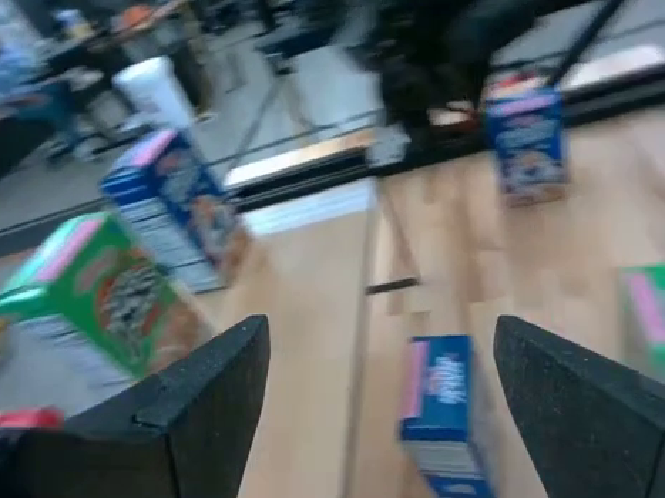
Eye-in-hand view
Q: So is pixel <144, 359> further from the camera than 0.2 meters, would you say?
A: Yes.
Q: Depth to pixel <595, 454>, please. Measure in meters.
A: 0.070 meters.
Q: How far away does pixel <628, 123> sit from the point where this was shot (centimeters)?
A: 57.2 centimeters.
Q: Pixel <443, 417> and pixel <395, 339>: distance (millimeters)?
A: 210 millimeters.
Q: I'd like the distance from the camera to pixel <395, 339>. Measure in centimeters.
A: 46.5 centimeters.
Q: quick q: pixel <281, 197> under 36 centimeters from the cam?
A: No.
